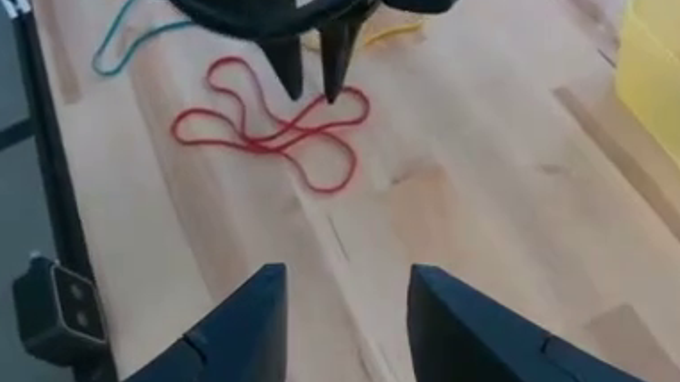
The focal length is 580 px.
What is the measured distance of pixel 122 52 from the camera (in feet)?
1.502

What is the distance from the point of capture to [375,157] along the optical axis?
379mm

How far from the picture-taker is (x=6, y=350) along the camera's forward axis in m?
1.207

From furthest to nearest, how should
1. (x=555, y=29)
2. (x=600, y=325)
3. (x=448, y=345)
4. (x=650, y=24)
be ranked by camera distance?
(x=555, y=29) > (x=650, y=24) > (x=600, y=325) > (x=448, y=345)

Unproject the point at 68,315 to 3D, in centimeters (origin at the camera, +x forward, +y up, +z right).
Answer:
(30.5, -6.7, -14.7)

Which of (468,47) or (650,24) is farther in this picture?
(468,47)

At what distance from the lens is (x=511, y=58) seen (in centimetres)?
40.2

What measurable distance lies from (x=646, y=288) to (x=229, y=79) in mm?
301

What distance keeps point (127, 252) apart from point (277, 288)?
0.307m

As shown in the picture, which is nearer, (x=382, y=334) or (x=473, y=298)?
(x=473, y=298)

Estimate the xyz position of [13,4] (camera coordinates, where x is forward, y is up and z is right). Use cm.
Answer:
(49.6, 16.6, -29.0)

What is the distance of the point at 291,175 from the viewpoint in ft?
1.250

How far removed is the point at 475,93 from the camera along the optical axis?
39.2cm

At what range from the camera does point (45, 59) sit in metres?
0.467

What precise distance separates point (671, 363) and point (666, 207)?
88mm

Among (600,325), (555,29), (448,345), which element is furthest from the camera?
(555,29)

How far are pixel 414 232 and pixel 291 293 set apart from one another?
3.22 inches

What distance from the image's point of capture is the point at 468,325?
0.081m

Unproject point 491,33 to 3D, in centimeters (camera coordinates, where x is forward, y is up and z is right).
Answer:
(41.5, 11.1, 10.5)

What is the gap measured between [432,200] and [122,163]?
218 millimetres

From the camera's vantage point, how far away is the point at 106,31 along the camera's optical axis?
47.1 centimetres

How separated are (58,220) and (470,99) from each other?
0.292 m

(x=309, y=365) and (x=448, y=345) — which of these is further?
(x=309, y=365)
